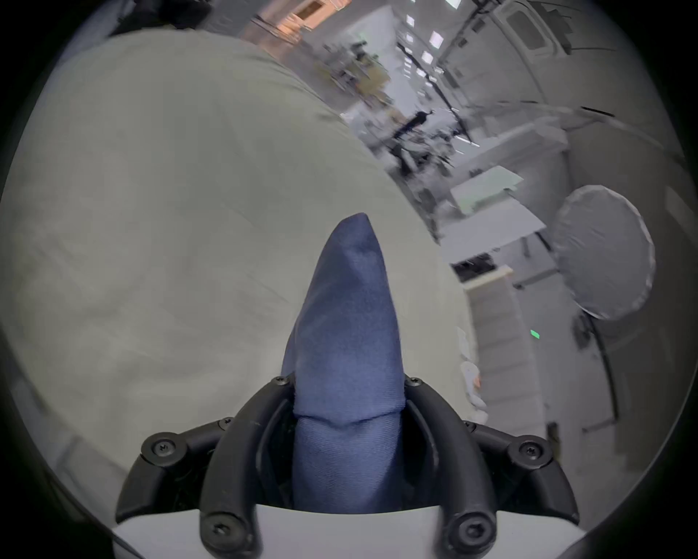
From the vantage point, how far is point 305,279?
32.2cm

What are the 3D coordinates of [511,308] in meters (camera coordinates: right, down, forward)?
(0.950, 0.161, 0.966)

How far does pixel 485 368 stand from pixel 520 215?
9.433 ft

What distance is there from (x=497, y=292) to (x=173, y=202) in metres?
1.486

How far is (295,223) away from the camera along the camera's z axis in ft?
1.138

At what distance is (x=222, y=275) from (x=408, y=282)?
1.767 ft

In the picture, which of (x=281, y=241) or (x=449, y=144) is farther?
(x=449, y=144)

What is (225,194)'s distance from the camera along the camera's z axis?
25.2 centimetres

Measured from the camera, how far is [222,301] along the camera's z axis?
211mm

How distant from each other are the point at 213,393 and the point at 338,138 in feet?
2.759

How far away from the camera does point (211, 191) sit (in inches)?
9.21

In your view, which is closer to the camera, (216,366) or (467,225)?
(216,366)

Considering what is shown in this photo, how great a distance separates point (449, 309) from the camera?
929 millimetres

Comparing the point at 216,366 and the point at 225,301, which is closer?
the point at 216,366

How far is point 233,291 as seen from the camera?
22.5 cm

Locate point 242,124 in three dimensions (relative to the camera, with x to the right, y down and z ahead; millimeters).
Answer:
(-224, -327, 314)

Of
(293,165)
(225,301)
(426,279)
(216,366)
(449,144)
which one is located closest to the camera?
(216,366)

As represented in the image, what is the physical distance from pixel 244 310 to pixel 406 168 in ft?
13.348

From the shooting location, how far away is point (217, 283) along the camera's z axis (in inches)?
8.35

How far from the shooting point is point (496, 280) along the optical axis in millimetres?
1152

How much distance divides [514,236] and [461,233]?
106.7cm

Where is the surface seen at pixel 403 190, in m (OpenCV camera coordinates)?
(0.910, -1.502, 3.195)

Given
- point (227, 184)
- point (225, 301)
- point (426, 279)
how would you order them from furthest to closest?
point (426, 279)
point (227, 184)
point (225, 301)
